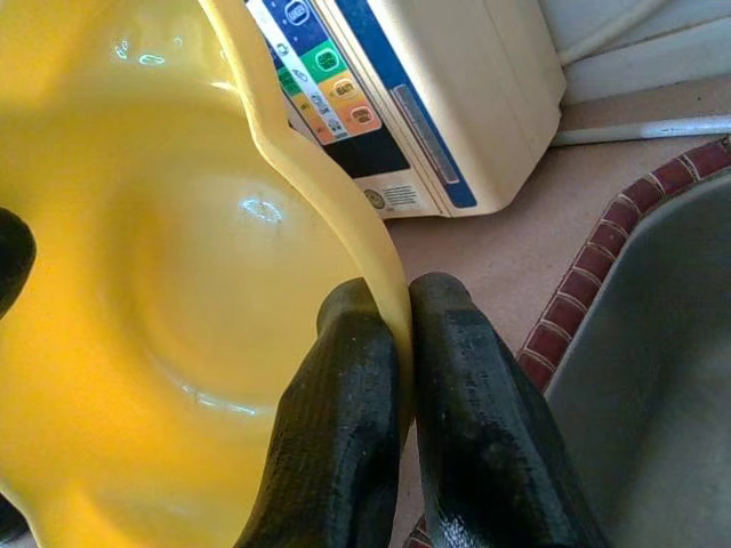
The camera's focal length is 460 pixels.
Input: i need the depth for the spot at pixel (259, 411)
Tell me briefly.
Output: Maybe 143 millimetres.
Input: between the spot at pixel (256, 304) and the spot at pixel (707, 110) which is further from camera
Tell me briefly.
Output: The spot at pixel (707, 110).
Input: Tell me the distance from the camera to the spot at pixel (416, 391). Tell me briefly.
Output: I'd say 73 millimetres.
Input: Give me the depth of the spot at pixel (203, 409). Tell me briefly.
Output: It's about 149 millimetres away.
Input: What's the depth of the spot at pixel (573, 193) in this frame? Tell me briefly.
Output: Close to 292 millimetres.
